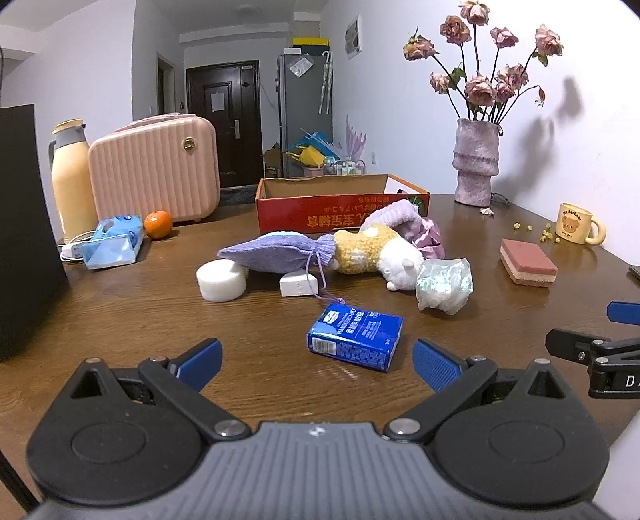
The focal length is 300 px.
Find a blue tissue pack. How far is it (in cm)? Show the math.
Location: (353, 336)
Endpoints: (313, 324), (396, 346)
Size in the image = sqrt((396 - 313)^2 + (346 - 324)^2) = 86 px
Actual size ≈ 7.4 cm
Depth = focal length * actual size / size in the image = 300 * 7.4 / 86 = 25.8 cm
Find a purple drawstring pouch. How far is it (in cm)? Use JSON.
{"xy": [277, 256], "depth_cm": 33.8}
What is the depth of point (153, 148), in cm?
52.3
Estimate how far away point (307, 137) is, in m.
2.735
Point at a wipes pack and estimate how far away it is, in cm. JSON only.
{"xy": [114, 241], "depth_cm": 41.7}
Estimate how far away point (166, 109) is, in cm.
330.0
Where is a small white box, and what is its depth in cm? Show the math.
Location: (297, 284)
Endpoints: (279, 284), (317, 282)
Size in the image = sqrt((317 - 279)^2 + (284 - 282)^2) = 38 px
Actual size ≈ 4.4 cm
Depth = focal length * actual size / size in the image = 300 * 4.4 / 38 = 34.7 cm
